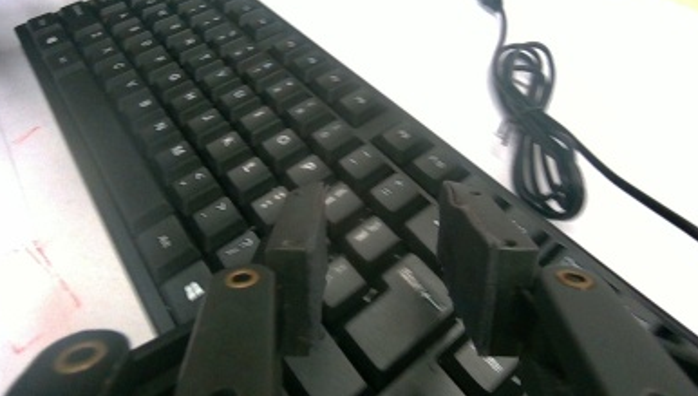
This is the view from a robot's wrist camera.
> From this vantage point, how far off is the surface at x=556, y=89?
It's 21.7 centimeters away.
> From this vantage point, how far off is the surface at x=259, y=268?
It's 7.3 centimeters away.
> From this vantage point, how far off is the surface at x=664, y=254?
It's 15.5 centimeters away.
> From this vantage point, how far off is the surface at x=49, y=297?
It's 14.8 centimeters away.
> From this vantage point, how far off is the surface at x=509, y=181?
It's 17.8 centimeters away.
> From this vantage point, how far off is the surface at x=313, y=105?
It's 17.5 centimeters away.
